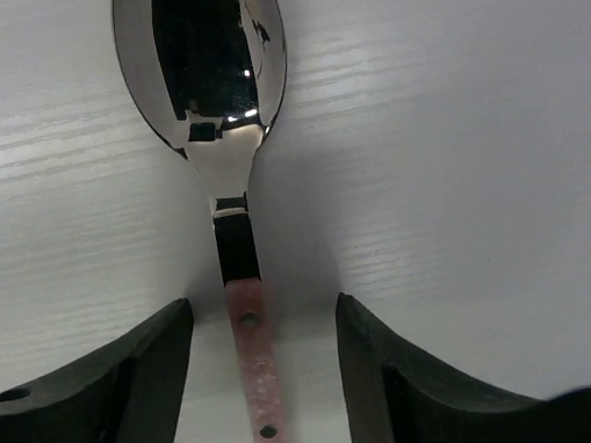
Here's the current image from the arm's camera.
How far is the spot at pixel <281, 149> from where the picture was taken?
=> Roughly 13.2 cm from the viewpoint.
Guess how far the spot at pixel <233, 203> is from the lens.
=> 12.9 cm, roughly.
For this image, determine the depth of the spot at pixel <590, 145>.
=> It's 14.3 cm away.
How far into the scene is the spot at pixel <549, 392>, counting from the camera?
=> The camera is 17.2 cm from the spot at pixel <549, 392>.
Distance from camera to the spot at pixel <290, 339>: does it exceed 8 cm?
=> yes
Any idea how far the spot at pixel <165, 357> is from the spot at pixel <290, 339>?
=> Around 5.5 cm.
